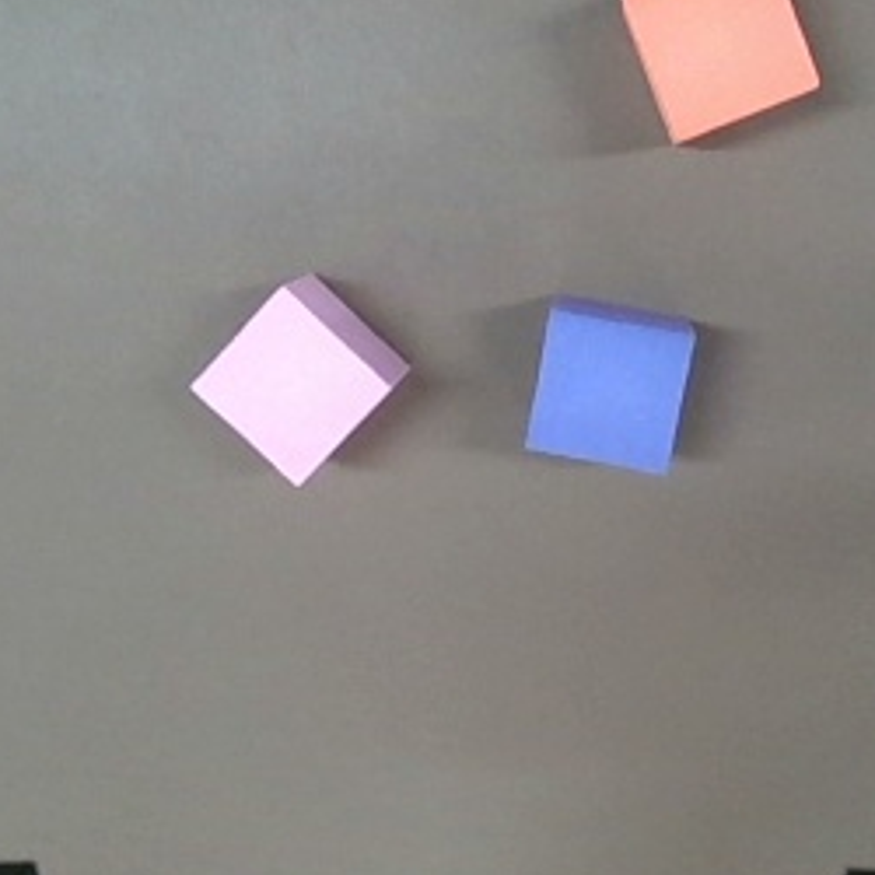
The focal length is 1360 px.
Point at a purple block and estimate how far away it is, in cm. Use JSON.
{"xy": [610, 386], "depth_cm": 55.6}
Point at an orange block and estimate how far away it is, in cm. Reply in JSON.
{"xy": [722, 40], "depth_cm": 52.6}
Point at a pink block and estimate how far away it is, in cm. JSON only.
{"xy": [302, 379], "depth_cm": 56.3}
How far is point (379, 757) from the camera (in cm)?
66.0
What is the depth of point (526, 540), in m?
0.634
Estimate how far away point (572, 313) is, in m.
0.552
